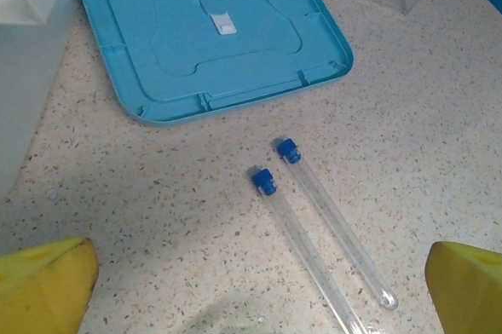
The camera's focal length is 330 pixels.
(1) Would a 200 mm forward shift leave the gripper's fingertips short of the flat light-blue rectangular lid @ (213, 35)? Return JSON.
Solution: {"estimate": true}
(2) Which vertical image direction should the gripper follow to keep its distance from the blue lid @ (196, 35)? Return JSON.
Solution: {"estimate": "down"}
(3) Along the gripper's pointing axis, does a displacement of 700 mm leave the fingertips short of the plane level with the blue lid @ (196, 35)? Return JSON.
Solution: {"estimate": false}
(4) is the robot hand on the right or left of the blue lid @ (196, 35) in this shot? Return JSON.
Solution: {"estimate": "right"}
